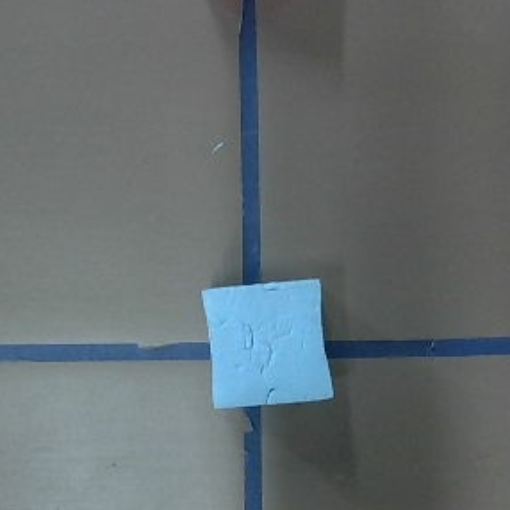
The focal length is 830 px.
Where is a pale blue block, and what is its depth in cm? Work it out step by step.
Position in the image: (264, 327)
Opposite edges: (262, 283), (274, 404)
Apparent size = √((274 − 262)² + (404 − 283)²) = 122 px
Real size ≈ 5.9 cm
Distance from the camera = focal length × real size / apparent size = 830 × 5.9 / 122 = 40.1 cm
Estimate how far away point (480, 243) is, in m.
0.460
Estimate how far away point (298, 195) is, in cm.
46.0
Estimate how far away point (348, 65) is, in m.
0.456
